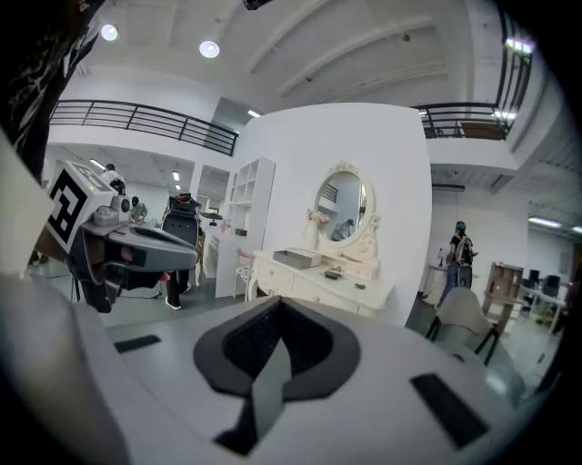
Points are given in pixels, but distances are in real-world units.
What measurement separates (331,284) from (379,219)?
0.562 m

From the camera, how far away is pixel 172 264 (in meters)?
0.132

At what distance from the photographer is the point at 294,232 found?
1402 mm

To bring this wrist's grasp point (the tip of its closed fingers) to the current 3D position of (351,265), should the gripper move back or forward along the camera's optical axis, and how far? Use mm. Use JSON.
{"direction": "forward", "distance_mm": 695}

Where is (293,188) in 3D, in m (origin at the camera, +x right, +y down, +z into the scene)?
(0.094, -0.486, 1.479)

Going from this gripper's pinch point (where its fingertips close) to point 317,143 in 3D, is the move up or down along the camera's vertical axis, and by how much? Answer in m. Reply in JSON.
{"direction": "up", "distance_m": 0.977}

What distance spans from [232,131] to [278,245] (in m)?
3.911

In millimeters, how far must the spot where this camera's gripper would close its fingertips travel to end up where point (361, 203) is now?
1031

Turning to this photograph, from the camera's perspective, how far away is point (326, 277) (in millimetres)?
722

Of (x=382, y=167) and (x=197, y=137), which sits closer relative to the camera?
(x=382, y=167)

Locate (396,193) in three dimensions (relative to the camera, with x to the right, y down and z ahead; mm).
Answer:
(724, -250, 736)

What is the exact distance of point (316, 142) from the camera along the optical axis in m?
1.262

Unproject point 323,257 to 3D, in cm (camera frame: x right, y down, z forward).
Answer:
(28.6, 18.8, 99.0)

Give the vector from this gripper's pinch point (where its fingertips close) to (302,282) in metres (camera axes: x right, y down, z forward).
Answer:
(0.107, 0.235, 0.642)

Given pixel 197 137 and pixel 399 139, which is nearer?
pixel 399 139

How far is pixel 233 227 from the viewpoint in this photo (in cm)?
212.7

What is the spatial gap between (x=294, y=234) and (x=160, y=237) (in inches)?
50.56

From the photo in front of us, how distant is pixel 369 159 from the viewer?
86.7cm

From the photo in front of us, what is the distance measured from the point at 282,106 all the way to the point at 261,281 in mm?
4660

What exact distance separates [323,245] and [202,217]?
2598mm

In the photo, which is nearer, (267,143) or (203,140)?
(267,143)

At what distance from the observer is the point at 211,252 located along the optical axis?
1.919 metres

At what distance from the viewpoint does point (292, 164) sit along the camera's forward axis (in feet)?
5.002

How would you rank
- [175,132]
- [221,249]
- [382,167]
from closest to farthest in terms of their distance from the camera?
[382,167]
[221,249]
[175,132]

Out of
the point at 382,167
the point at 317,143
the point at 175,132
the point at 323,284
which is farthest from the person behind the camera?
the point at 175,132

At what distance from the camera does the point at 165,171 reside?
3.210 metres

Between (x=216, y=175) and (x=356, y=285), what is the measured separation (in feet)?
14.148
